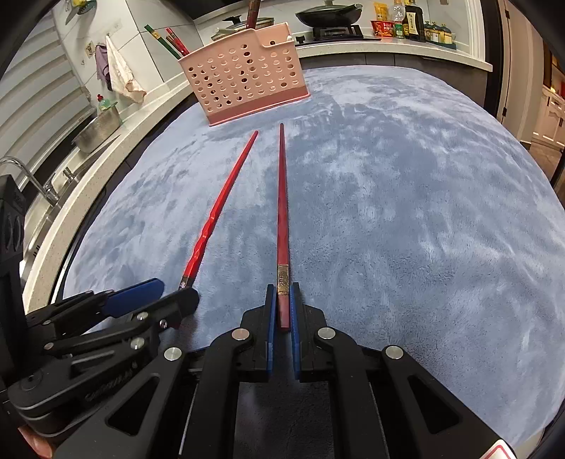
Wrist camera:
(1) What distance is the surface at (323, 346) from the camera at?
Solution: 7.0 cm
(2) Say the depth of the surface at (105, 153).
Solution: 39.8 cm
(3) What distance separates the basket at (244, 84) from the camera?
Solution: 28.1 cm
(4) Next, the distance between the surface at (105, 153) and the dark red chopstick at (282, 211).
Solution: 55.9 cm
(5) Answer this for the image: the dark red chopstick at (282, 211) closer to the camera than the surface at (112, 218)? Yes or no?
Solution: yes
(6) Distance from camera: which is greater, the surface at (255, 188) or the surface at (387, 188)?
Solution: the surface at (255, 188)
(7) For the log: distance between the surface at (112, 218) and the surface at (255, 188)?
Solution: 23.7 cm
